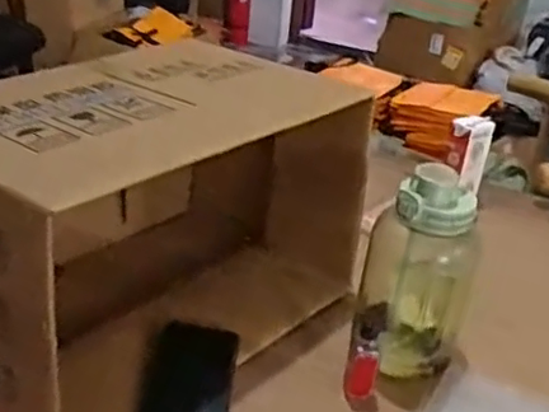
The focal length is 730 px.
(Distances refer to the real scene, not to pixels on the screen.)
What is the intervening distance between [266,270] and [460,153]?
1.434ft

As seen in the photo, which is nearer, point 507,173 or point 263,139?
point 263,139

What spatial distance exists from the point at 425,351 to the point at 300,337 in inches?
5.53

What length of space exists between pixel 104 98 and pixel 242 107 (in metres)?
0.13

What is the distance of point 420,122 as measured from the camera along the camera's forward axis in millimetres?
2504

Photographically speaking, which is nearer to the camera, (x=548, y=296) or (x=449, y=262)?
(x=449, y=262)

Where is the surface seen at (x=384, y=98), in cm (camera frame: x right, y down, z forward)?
(39.0, -38.1, 258.5)

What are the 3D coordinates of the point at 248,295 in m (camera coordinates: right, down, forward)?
(-0.028, 0.096, 0.783)

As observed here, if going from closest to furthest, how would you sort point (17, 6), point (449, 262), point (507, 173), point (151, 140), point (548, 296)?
point (151, 140) < point (449, 262) < point (548, 296) < point (507, 173) < point (17, 6)

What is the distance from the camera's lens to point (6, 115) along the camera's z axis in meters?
0.69

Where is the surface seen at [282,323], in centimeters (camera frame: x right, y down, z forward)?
(0.9, 13.3, 82.4)

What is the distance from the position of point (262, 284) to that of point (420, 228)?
7.50 inches

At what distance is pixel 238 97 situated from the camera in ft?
2.36

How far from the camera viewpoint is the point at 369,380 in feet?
2.31

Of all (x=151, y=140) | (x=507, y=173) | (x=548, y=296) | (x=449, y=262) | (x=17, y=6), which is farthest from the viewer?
(x=17, y=6)

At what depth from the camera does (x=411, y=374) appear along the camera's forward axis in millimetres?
746

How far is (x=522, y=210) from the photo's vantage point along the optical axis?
3.770 feet

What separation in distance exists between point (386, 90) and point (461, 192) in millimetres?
1973

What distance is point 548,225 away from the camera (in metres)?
1.12

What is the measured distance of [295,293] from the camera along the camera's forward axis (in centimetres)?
81.9

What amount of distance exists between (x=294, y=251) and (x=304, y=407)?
0.17m

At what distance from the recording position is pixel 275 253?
77.9 cm

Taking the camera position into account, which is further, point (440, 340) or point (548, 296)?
point (548, 296)
